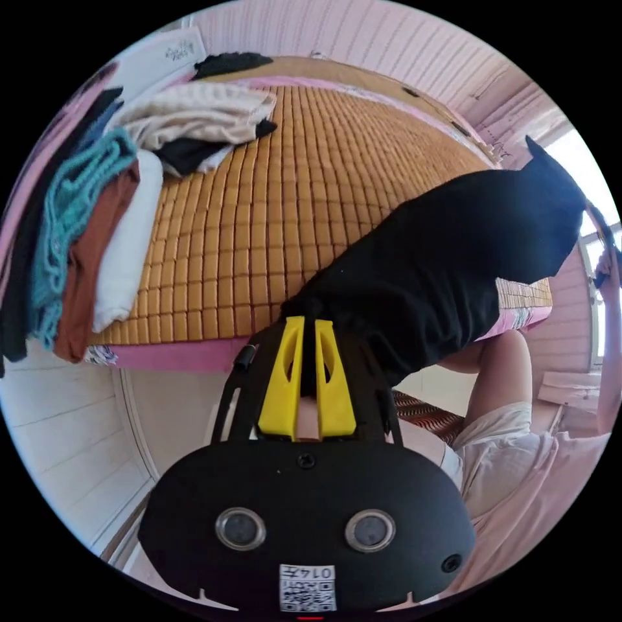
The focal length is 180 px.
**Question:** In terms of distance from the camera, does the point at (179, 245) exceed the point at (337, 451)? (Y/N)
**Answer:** Y

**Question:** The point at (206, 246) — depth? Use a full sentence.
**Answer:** The scene depth at the point at (206, 246) is 248 millimetres.

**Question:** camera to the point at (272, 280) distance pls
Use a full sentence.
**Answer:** The point at (272, 280) appears at a camera distance of 260 millimetres.

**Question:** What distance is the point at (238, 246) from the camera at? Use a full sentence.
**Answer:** The camera sees the point at (238, 246) at a depth of 256 millimetres.

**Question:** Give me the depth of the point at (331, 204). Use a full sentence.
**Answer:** The camera is separated from the point at (331, 204) by 289 millimetres.

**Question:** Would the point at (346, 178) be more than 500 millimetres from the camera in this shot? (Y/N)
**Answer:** N

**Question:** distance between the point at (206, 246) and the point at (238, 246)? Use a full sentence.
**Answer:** The point at (238, 246) lies at a distance from the point at (206, 246) of about 56 millimetres.

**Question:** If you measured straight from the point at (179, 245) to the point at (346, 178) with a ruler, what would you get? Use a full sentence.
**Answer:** The actual distance between the point at (179, 245) and the point at (346, 178) is close to 339 millimetres.

